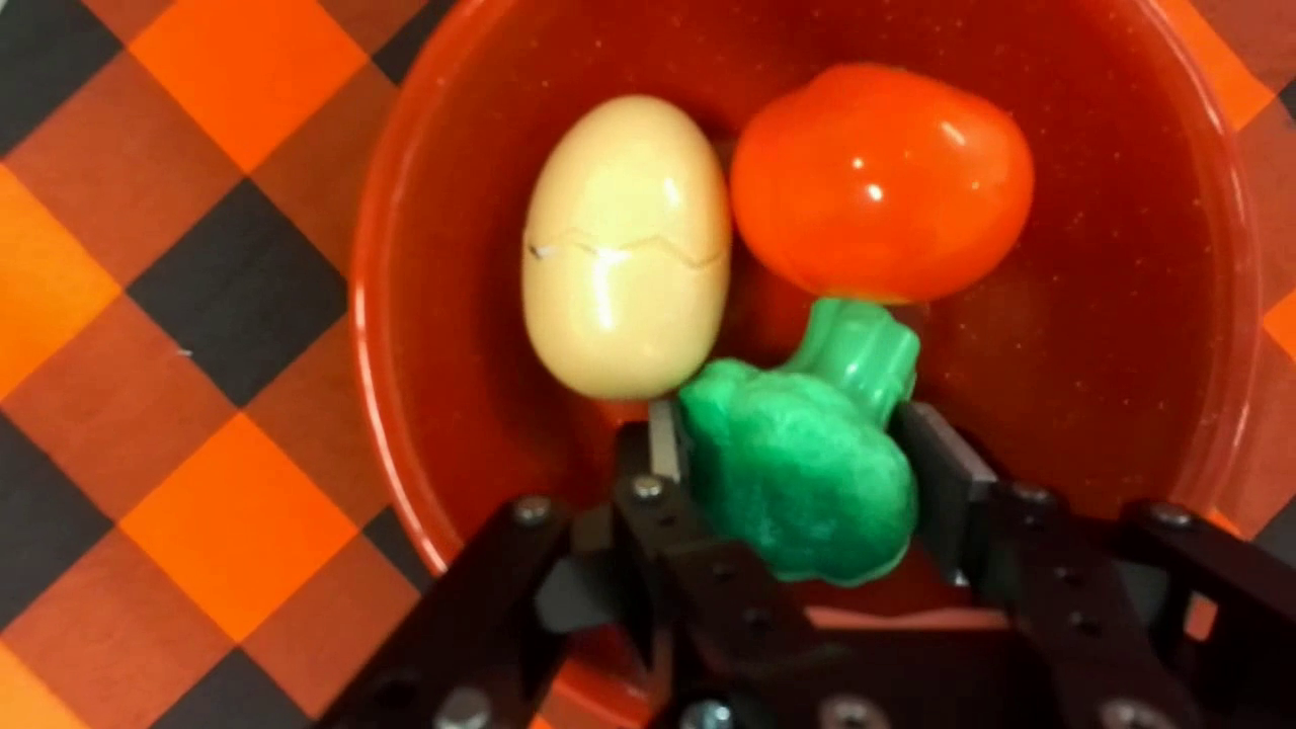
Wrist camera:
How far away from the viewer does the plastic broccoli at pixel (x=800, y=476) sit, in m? That's 0.144 meters.
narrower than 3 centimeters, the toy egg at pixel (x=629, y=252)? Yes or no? No.
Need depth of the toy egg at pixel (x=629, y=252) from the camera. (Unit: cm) 14.5 centimeters.
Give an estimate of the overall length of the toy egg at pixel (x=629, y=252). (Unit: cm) 6.3 centimeters.
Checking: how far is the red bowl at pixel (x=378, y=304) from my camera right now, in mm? Close to 146 millimeters.
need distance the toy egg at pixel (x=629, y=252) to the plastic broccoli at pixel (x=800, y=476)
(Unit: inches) It comes to 2.2 inches.
